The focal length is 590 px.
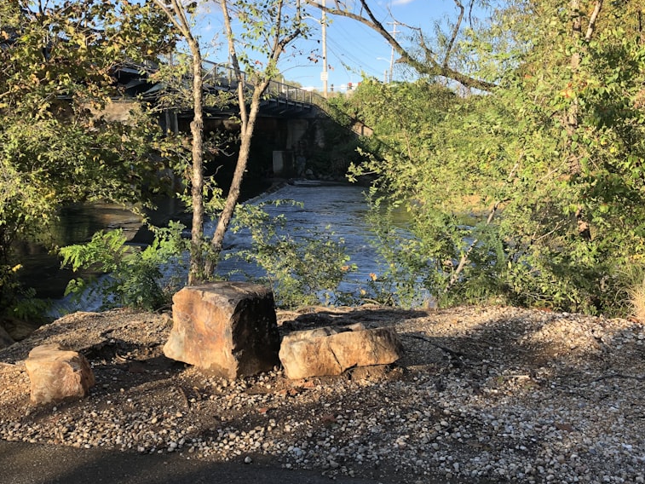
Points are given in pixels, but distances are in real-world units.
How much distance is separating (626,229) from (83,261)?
601 cm

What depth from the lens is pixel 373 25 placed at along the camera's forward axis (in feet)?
37.7

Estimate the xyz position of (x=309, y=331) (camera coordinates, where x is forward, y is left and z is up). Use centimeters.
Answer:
(420, 9, -63)

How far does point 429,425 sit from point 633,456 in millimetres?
1027

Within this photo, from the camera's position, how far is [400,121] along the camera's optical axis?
10978 mm

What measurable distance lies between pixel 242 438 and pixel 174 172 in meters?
5.21

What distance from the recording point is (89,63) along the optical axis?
24.5ft

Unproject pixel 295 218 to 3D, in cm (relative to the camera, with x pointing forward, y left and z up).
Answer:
(2214, 103, 88)

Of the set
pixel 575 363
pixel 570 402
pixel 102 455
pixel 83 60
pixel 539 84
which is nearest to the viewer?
pixel 102 455

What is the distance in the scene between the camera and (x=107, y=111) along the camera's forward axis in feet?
26.4

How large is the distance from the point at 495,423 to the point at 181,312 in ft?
7.07

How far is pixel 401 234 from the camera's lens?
935cm

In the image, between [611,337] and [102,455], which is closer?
[102,455]

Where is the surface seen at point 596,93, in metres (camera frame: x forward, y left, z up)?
(5.84, -2.62, 1.43)

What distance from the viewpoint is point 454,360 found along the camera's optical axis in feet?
14.8

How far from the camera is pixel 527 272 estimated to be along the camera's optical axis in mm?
6765

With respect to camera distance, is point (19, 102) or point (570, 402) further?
point (19, 102)

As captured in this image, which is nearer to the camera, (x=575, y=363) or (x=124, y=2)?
(x=575, y=363)

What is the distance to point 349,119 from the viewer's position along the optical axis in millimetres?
38477

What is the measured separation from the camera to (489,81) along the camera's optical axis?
291 inches

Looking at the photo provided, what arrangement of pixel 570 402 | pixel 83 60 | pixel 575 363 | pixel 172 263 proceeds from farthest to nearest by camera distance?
pixel 172 263 > pixel 83 60 > pixel 575 363 > pixel 570 402

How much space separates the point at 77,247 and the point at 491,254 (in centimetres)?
478

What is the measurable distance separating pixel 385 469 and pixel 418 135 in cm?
725
